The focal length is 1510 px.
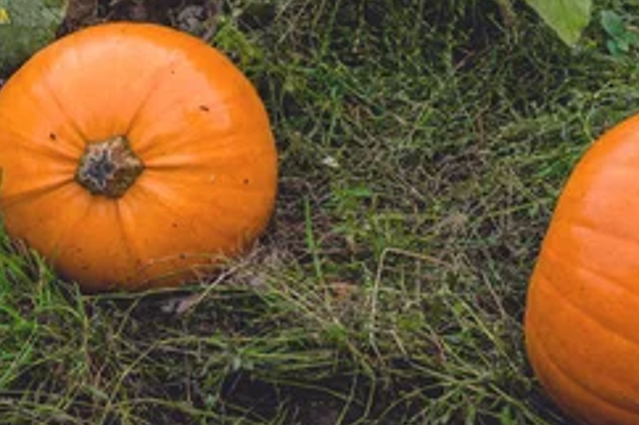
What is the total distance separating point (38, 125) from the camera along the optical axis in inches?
99.8

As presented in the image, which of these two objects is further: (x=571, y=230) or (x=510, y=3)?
(x=510, y=3)

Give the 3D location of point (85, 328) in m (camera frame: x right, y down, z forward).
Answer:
(-0.38, 0.19, 2.50)

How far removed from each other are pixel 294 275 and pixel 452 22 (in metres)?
0.70

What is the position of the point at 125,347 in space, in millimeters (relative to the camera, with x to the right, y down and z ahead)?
(-318, 220, 2504)

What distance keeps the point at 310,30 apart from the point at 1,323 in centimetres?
89

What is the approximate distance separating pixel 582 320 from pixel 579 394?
0.12 m

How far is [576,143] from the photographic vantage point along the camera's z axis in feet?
9.18

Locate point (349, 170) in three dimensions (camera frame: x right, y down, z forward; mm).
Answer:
(57, -80, 2838)

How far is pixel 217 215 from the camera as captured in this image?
256cm

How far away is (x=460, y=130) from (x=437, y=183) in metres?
0.17

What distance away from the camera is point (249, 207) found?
8.56 ft

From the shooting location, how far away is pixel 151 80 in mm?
2546

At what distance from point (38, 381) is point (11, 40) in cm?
72

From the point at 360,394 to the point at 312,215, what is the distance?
0.45 metres

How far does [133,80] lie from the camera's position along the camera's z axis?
2543 mm

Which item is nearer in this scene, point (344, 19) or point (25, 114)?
point (25, 114)

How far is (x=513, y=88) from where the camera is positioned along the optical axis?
2971mm

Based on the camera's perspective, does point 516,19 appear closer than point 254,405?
No

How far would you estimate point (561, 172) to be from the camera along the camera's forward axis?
9.02ft

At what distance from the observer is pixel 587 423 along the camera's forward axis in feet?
7.54
